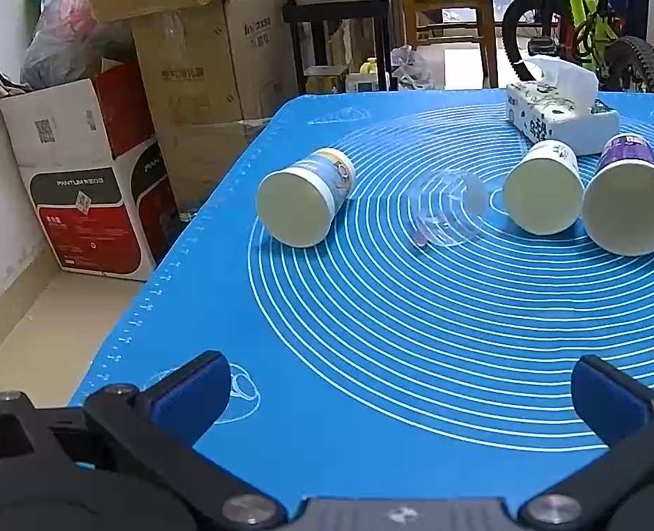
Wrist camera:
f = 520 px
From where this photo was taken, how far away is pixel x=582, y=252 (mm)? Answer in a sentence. Pixel x=582, y=252 sits 391 millimetres from the camera.
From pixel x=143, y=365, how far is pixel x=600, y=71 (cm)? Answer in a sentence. The actual distance between pixel x=143, y=365 and pixel x=600, y=71 is close to 112.7 centimetres.
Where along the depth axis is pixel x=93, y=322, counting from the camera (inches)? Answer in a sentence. Pixel x=93, y=322 is at a depth of 46.7 inches.
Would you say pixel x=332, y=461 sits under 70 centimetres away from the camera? yes
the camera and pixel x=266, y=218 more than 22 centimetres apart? yes
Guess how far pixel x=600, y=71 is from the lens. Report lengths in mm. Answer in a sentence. Seen from the camera, pixel x=600, y=71 lies at a depth of 1016 millimetres.
